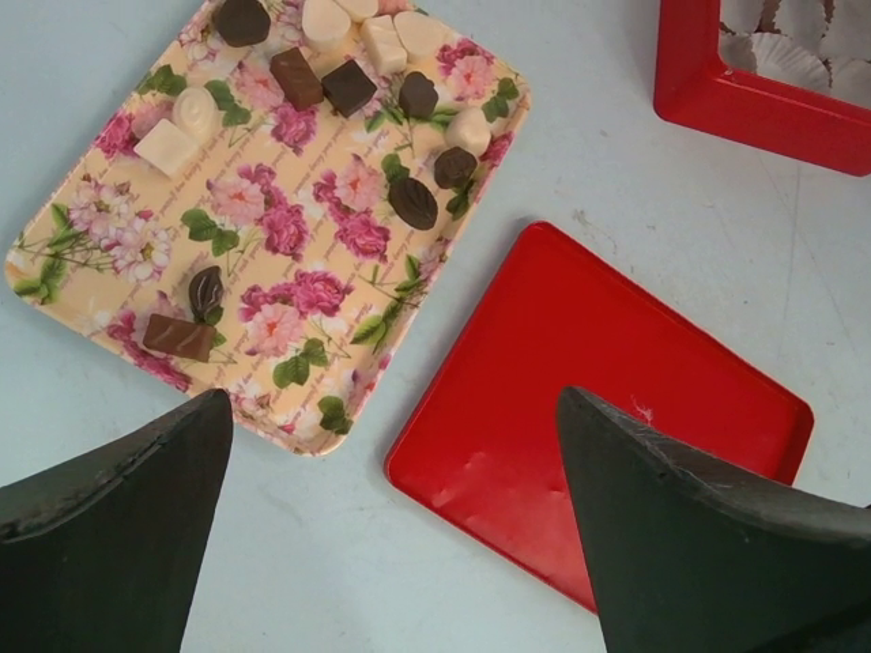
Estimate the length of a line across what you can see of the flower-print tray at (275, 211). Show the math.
Real span ~ 21.4 cm
Edge pixels: (125, 102), (434, 277)
Apparent span = sqrt((434 - 125)**2 + (277 - 102)**2) = 355 px
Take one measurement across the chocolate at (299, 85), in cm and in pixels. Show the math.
Real span ~ 3.8 cm
Edge pixels: (281, 53), (312, 106)
Apparent span = sqrt((312 - 281)**2 + (106 - 53)**2) = 61 px
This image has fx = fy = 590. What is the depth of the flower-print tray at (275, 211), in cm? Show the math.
Distance from the camera = focal length * real span / apparent span = 590 * 21.4 / 355 = 35.6 cm
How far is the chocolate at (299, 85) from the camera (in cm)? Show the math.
Distance from the camera = focal length * real span / apparent span = 590 * 3.8 / 61 = 36.8 cm
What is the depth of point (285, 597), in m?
0.328
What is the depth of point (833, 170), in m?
0.465
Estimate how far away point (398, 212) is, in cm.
37.8
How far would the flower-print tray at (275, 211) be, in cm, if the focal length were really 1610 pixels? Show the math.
Distance from the camera = focal length * real span / apparent span = 1610 * 21.4 / 355 = 97.1 cm
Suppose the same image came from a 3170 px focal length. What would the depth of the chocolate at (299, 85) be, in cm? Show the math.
Distance from the camera = focal length * real span / apparent span = 3170 * 3.8 / 61 = 197.5 cm
